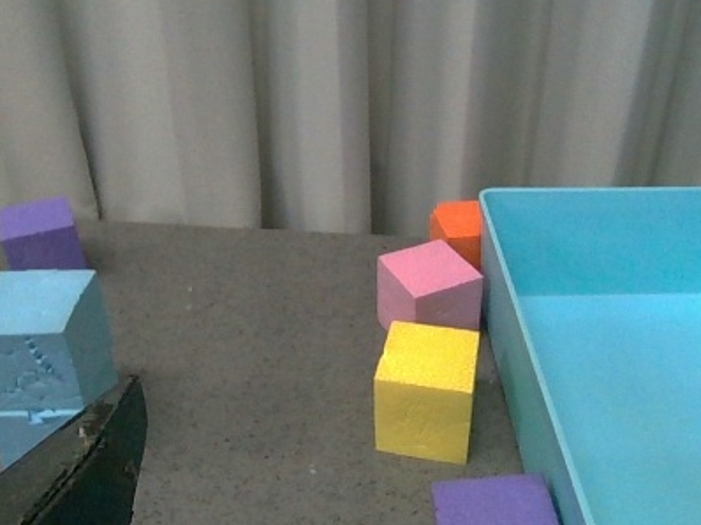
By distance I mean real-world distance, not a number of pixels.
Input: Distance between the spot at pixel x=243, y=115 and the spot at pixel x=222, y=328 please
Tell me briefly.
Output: Roughly 211 mm.
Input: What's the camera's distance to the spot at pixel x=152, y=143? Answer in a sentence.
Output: Its depth is about 683 mm.
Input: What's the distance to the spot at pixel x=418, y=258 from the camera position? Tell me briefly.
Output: About 533 mm from the camera.
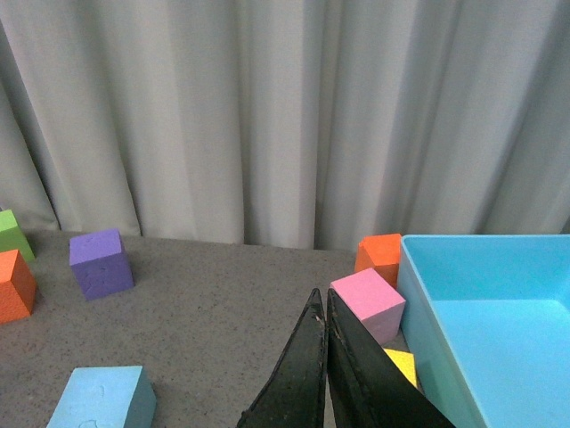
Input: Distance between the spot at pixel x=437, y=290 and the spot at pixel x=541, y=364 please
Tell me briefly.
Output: Roughly 126 mm.
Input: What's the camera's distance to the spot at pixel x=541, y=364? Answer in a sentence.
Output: Its depth is about 377 mm.
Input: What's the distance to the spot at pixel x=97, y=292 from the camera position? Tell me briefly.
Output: About 452 mm from the camera.
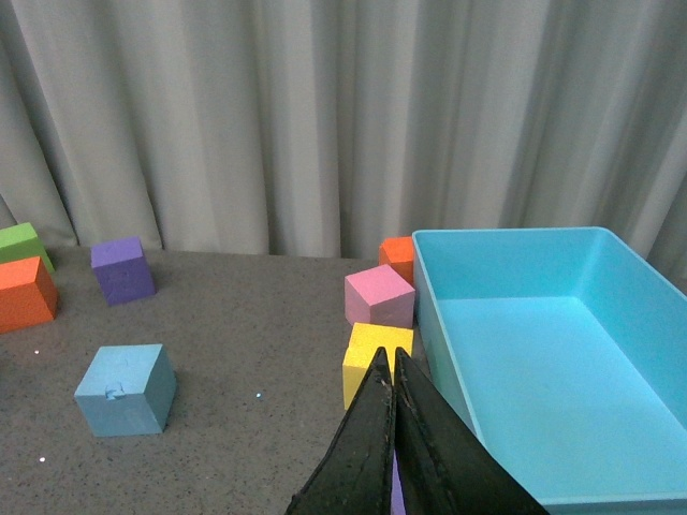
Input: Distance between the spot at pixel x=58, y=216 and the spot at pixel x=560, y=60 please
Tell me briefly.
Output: Roughly 748 mm.
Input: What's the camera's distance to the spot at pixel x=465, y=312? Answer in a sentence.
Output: Its depth is about 532 mm.
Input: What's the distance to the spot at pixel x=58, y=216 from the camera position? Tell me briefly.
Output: About 654 mm from the camera.
